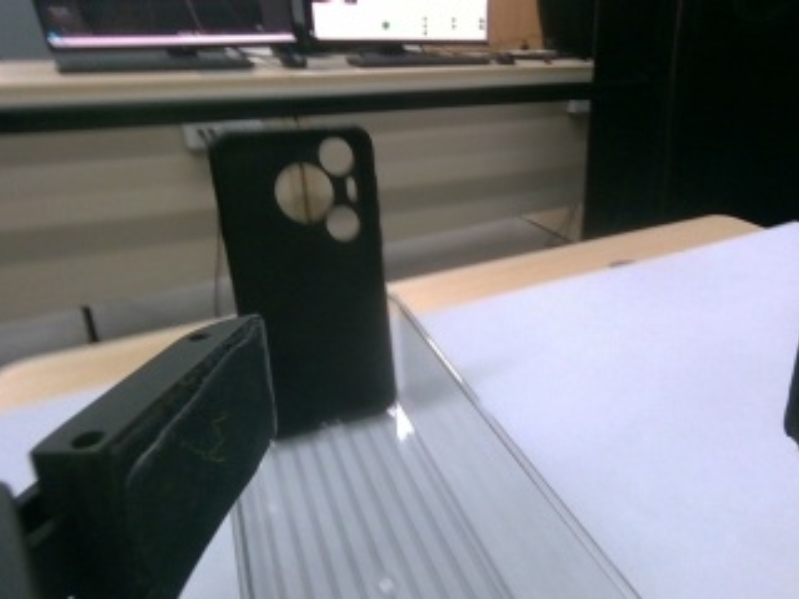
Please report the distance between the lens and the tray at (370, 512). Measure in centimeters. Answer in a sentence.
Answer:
The tray at (370, 512) sits 26.4 centimeters from the camera.
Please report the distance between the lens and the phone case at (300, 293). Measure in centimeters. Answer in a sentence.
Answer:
The phone case at (300, 293) sits 28.9 centimeters from the camera.
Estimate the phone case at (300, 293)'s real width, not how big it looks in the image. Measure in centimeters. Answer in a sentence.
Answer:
The estimated width of the phone case at (300, 293) is 7.8 centimeters.
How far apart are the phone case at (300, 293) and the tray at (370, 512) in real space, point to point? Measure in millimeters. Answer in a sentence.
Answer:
The segment joining the phone case at (300, 293) and the tray at (370, 512) has a length of 118 millimeters.
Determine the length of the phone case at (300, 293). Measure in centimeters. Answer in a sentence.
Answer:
Along its longest axis, the phone case at (300, 293) measures 16.7 centimeters.
